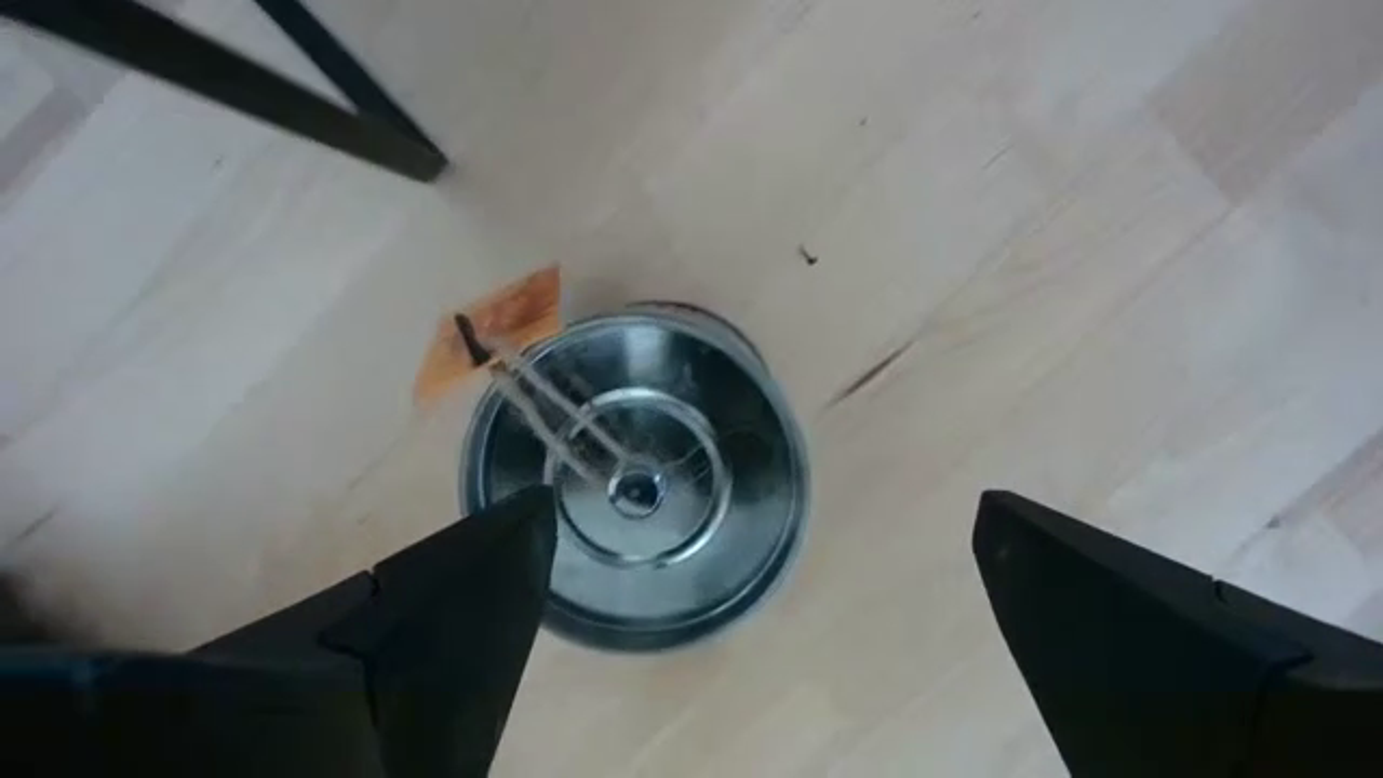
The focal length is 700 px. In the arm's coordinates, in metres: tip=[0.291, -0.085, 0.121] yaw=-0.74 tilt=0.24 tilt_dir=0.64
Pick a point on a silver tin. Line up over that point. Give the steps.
Silver tin: pixel (629, 504)
Spot straight below the gripper: (733, 455)
Error right in the image ≈ -0.024 m
Error up in the image ≈ -0.011 m
Image right, in the arm's axes = (cos(yaw), sin(yaw)) = (cos(-0.74), sin(-0.74)) = (0.738, -0.674)
Image up, in the arm's axes = (-sin(yaw), cos(yaw)) = (0.674, 0.738)
Move = error right · image right + error up · image up = -0.024 · (0.738, -0.674) + (-0.011) · (0.674, 0.738) = (-0.025, 0.008) m
New position = tip + move = (0.291, -0.085) + (-0.025, 0.008) = (0.266, -0.077) m
Distance to move = √((-0.025)² + 0.008²) = 0.026 m
Already lined up (within 0.02 m)? 0.026 ≥ 0.02, so no
